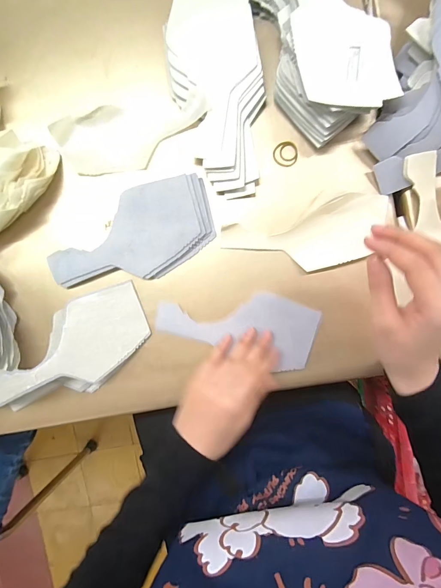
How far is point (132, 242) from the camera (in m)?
0.37
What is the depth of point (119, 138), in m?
0.36
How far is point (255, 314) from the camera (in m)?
0.37
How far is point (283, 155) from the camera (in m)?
0.37
